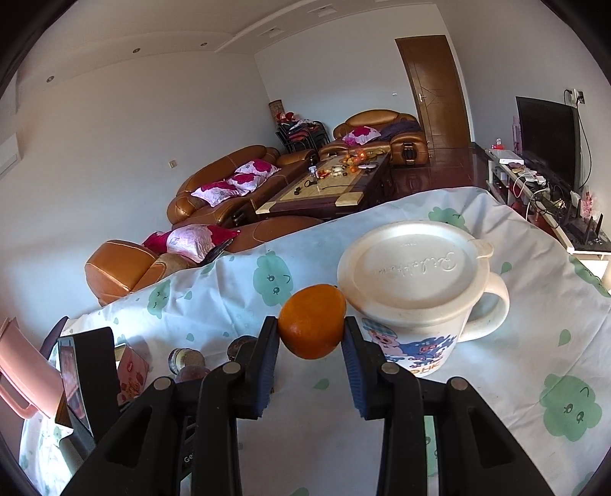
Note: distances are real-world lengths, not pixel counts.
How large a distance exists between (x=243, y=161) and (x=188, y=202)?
1113 millimetres

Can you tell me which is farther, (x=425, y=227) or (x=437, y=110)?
(x=437, y=110)

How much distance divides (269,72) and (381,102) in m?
2.22

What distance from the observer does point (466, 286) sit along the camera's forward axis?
0.11 m

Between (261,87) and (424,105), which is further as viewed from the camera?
(261,87)

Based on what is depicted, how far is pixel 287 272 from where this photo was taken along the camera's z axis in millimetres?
263

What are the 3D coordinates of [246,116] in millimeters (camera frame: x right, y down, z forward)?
(-1044, -2465, 3309)

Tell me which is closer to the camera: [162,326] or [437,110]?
[162,326]

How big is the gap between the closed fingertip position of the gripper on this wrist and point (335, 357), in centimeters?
9.5

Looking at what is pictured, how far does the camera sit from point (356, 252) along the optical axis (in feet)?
0.53

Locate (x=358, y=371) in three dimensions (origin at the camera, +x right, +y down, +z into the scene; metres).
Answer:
(0.019, 0.042, 0.083)

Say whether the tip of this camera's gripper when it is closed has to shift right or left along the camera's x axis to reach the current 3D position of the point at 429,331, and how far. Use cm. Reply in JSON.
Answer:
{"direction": "right", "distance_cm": 6.4}

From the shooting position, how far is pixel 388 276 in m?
0.14

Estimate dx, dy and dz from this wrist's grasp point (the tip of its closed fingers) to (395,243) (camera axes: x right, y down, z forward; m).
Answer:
(0.063, -0.050, 0.035)

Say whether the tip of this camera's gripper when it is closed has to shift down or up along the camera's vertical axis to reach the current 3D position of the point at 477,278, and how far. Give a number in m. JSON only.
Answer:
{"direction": "up", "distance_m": 0.028}

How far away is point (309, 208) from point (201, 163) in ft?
7.16

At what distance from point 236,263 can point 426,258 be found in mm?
220

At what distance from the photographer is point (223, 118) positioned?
115.44 inches

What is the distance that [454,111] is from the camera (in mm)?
2752

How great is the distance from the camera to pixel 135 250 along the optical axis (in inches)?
42.34

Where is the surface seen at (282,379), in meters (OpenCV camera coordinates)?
(-0.024, 0.110, 0.201)

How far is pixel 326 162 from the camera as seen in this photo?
2.24 m

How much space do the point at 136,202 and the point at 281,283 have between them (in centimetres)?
266.0

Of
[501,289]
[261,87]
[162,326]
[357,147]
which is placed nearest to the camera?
[501,289]

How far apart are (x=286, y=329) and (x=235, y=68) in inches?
183.64

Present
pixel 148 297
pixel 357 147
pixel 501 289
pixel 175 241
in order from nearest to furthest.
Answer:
pixel 501 289
pixel 148 297
pixel 175 241
pixel 357 147

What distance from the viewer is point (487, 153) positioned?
1457mm
